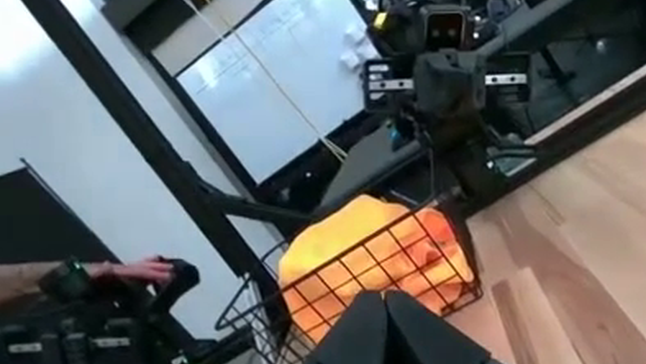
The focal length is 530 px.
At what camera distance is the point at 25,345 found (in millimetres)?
753

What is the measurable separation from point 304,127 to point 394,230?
276.5cm

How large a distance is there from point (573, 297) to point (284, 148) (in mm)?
2889

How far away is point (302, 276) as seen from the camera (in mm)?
525

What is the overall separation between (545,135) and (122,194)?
2.621m

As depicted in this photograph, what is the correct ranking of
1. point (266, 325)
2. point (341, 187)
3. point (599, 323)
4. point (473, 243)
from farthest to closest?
point (341, 187) > point (266, 325) > point (473, 243) > point (599, 323)

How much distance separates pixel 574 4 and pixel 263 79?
2.118m

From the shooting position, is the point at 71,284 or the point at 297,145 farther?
the point at 297,145

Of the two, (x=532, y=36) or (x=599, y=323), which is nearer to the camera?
(x=599, y=323)

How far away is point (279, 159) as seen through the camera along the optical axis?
3.282 meters

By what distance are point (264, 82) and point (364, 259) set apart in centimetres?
281.7

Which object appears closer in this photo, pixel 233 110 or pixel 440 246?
pixel 440 246

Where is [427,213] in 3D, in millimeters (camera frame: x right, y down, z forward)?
(102, 32, 519)

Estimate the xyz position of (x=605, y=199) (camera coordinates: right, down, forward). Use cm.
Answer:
(29.2, 1.8, 54.2)

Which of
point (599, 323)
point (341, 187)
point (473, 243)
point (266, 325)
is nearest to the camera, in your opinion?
point (599, 323)

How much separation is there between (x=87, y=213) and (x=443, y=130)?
2719 millimetres

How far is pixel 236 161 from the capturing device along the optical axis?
3.309 meters

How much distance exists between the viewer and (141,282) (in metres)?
0.872

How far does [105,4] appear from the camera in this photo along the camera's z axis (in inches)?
125.08

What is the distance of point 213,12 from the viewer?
10.413 feet

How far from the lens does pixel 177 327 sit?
0.932 meters

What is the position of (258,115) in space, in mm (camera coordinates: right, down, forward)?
(-386, -393, 3259)

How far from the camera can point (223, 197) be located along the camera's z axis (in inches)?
31.14
